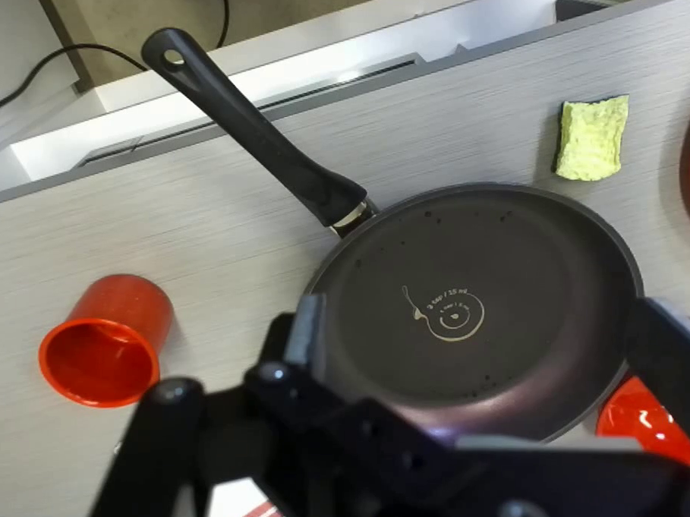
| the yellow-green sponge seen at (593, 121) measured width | 4.7 cm |
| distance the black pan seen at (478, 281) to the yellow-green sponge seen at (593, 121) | 17.1 cm |
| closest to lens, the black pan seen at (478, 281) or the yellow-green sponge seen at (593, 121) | the yellow-green sponge |
